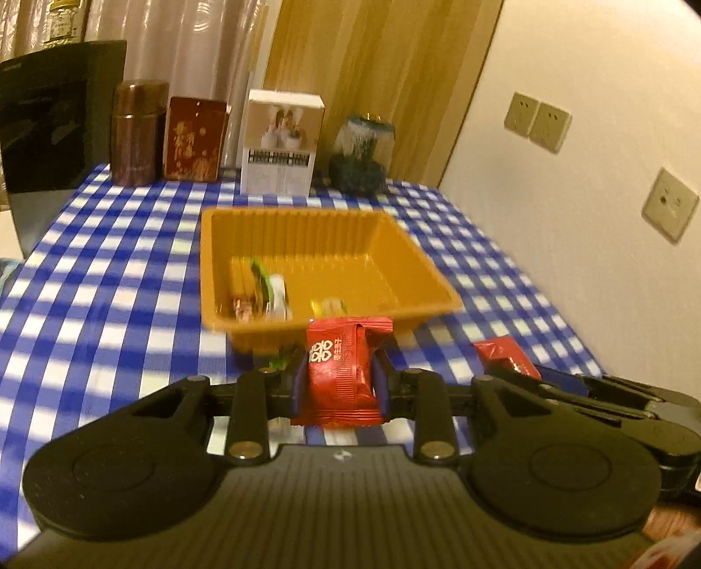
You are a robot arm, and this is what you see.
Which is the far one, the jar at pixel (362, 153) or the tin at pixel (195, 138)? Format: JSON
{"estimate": "jar"}
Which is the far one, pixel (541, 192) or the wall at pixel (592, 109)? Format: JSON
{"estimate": "pixel (541, 192)"}
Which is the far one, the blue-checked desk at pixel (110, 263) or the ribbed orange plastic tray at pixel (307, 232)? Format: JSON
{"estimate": "ribbed orange plastic tray"}
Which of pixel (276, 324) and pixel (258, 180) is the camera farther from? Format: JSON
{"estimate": "pixel (258, 180)"}
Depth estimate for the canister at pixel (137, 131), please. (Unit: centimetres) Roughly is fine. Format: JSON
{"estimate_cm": 45}
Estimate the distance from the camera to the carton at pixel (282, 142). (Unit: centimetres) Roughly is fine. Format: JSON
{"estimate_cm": 54}
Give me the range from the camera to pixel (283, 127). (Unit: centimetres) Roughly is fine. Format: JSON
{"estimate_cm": 52}
